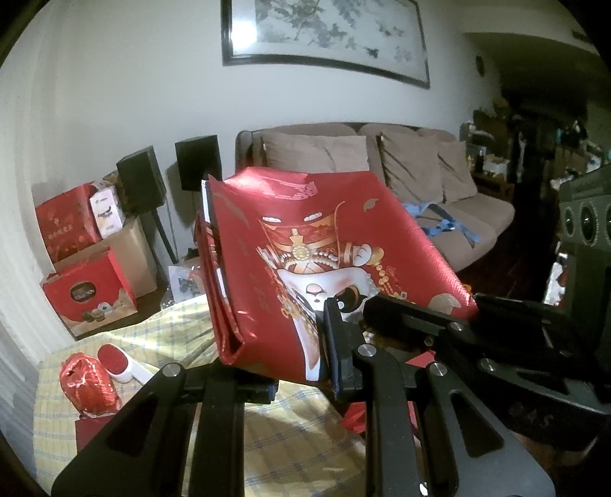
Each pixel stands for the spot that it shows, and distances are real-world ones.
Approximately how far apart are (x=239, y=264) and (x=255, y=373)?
41 millimetres

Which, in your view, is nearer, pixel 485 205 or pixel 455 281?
pixel 455 281

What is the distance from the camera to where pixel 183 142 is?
833 mm

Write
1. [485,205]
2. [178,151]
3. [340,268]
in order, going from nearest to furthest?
[340,268] < [178,151] < [485,205]

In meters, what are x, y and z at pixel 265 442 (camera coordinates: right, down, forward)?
(-0.046, 0.242, 0.211)

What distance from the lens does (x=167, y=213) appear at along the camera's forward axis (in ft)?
3.499

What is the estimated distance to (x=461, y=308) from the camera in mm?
99

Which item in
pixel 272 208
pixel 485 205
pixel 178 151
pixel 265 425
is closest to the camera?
pixel 272 208

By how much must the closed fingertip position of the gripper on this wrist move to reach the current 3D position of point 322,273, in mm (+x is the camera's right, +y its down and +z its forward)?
(12, -18, 17)

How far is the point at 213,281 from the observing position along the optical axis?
0.247 ft

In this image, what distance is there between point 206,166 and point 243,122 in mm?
343

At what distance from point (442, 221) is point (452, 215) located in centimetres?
31.0

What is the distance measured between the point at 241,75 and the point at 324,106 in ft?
1.718

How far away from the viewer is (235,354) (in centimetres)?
6.0

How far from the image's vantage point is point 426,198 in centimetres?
133.2

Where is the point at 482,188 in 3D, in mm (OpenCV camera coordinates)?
(1588, -512, 1609)

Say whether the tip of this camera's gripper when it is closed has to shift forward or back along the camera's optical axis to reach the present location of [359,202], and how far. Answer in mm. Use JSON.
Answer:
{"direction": "forward", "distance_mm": 41}

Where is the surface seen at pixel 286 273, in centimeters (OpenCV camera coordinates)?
(-1.0, 1.5, 13.2)

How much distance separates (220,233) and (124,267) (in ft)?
2.756

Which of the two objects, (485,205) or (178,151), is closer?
(178,151)

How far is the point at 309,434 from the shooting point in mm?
218

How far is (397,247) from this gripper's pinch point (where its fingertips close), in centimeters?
6.7

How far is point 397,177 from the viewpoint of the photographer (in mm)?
1257

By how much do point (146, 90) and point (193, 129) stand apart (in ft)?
1.140

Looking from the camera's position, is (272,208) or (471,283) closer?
(272,208)

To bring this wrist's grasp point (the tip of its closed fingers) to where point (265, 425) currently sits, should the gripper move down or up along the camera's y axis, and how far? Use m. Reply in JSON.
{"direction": "down", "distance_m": 0.191}

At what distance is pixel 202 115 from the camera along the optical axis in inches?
37.61
